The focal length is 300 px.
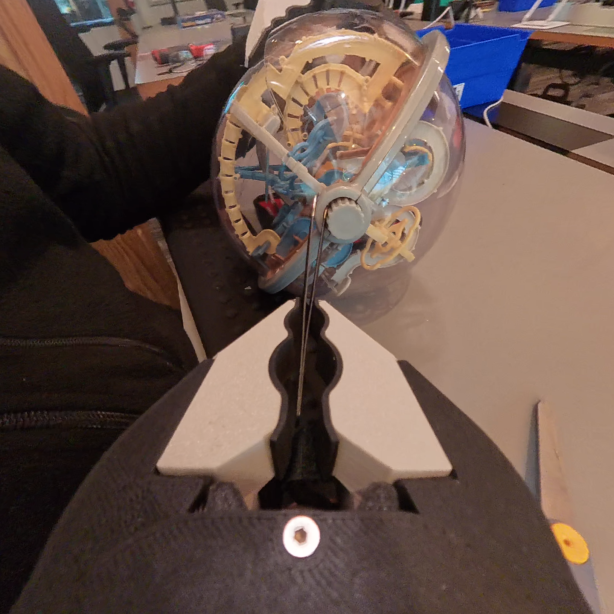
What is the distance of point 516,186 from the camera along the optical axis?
16.76 inches

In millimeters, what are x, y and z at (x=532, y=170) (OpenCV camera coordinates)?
(322, -192, 453)

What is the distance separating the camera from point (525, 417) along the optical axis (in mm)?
210

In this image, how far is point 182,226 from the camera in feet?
1.265

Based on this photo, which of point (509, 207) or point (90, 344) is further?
point (509, 207)

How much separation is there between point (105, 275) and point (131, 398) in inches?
3.81

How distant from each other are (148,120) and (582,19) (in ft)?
7.841

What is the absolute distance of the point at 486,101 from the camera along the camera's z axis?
0.660 metres

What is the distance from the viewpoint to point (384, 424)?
7.2 cm

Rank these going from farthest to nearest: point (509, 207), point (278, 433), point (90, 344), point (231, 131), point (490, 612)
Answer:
point (509, 207), point (231, 131), point (90, 344), point (278, 433), point (490, 612)

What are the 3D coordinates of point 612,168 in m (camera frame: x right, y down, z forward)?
(0.421, -0.188, 0.440)

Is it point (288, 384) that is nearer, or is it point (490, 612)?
point (490, 612)

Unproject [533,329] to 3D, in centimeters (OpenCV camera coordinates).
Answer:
(19.3, 2.1, 26.1)

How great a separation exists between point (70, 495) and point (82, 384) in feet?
0.153

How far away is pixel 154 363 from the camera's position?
181 millimetres

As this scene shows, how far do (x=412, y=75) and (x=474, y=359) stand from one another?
0.199 m

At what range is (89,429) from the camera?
13.3cm

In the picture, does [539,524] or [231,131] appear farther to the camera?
[231,131]

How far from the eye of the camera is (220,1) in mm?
4705

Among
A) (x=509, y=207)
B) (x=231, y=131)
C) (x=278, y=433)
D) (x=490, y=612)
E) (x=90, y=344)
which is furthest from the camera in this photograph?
(x=509, y=207)

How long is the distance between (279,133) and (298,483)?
20.5 cm

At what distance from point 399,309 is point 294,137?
174 mm

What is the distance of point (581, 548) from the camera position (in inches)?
5.57
